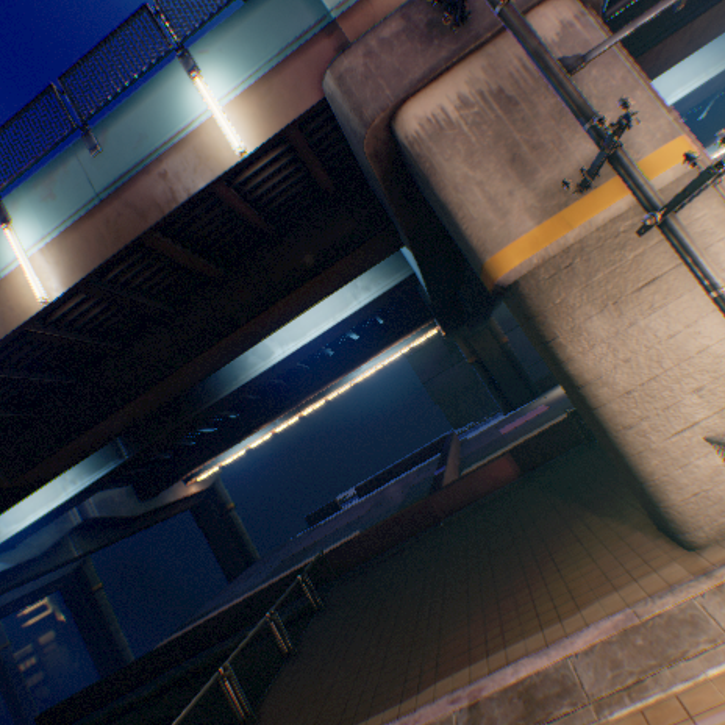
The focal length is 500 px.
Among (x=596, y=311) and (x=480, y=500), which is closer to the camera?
(x=596, y=311)

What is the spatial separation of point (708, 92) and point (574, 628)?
61.5 ft

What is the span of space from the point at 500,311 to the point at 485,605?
137 feet

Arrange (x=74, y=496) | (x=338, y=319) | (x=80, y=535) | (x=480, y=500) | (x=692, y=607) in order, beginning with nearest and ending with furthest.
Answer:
1. (x=692, y=607)
2. (x=480, y=500)
3. (x=338, y=319)
4. (x=74, y=496)
5. (x=80, y=535)

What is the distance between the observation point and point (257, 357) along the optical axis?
60.5 feet

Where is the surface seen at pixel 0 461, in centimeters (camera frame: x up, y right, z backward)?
(-285, -1045, -1406)

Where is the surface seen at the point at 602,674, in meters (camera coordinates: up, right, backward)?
(-3.51, 2.69, -5.77)

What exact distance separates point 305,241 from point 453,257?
4.70m

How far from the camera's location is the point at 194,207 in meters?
10.3

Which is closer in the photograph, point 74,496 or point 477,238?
point 477,238

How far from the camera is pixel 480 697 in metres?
6.40

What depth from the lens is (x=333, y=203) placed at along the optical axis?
12.3m

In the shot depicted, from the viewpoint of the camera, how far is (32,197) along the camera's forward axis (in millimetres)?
10076

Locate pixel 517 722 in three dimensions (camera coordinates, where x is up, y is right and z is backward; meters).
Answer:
(-4.11, 1.76, -5.81)

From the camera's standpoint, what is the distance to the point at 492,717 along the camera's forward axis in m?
6.04

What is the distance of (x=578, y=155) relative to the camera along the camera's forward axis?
7372 millimetres

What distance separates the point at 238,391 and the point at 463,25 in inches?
581

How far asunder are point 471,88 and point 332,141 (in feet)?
12.3

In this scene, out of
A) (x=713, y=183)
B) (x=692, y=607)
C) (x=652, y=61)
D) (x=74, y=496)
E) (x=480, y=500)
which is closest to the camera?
(x=713, y=183)

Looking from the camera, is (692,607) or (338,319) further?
(338,319)

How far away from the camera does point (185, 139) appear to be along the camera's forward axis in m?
9.48

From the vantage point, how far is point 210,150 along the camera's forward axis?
9364mm

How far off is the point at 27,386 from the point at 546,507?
44.2 ft
